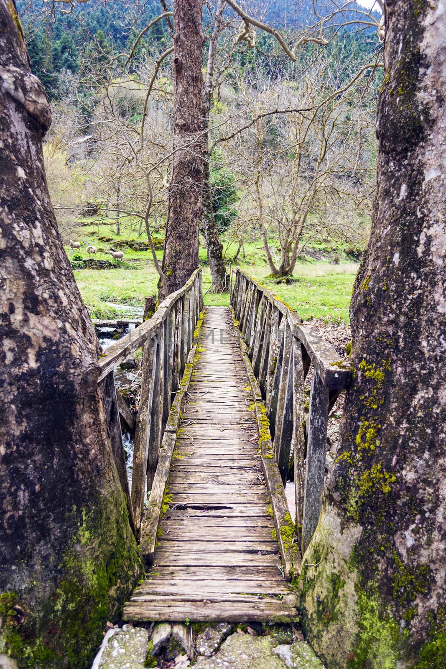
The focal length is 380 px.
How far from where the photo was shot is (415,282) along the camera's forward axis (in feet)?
4.66

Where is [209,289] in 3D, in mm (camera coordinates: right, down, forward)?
(-561, -1901, 16047)

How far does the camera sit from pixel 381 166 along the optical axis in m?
1.59

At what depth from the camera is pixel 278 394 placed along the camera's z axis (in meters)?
3.76

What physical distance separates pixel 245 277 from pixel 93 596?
7492 millimetres

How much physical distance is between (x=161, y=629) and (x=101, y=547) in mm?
528

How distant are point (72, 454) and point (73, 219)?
20.7 meters

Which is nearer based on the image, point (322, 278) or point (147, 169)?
point (147, 169)

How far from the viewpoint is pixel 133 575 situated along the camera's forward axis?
205 cm

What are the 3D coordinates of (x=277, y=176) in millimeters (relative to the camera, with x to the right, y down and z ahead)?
(2414, -6956, 16875)

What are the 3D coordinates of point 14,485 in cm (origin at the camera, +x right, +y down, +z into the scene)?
(-82, 59, 150)

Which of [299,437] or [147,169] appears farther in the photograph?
[147,169]

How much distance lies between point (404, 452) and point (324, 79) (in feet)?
52.8

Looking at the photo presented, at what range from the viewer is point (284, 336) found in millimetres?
3484

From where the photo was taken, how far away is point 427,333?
139cm

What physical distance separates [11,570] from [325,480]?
1.36 metres

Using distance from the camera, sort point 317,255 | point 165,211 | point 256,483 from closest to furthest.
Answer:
1. point 256,483
2. point 165,211
3. point 317,255

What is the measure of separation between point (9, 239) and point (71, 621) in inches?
62.7

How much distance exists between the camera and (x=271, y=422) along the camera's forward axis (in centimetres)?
417

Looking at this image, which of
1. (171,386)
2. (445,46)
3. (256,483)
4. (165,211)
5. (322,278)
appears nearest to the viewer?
(445,46)

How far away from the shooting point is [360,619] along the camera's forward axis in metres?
1.54

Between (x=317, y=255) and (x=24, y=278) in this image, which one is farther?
(x=317, y=255)

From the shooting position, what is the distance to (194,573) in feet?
7.70
